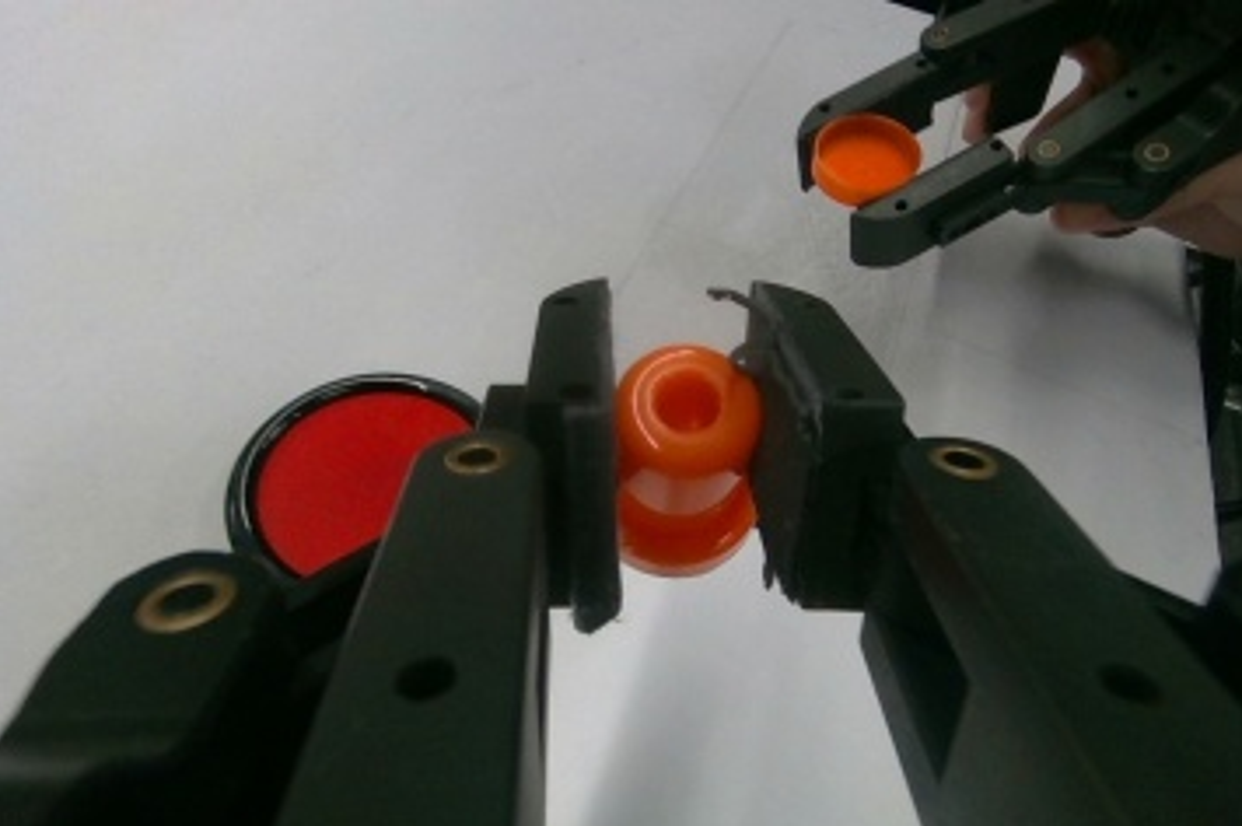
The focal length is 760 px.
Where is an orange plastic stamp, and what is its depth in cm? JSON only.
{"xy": [683, 393], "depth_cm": 9.9}
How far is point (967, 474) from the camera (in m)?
0.070
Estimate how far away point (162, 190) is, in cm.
24.6
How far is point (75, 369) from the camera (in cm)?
20.3
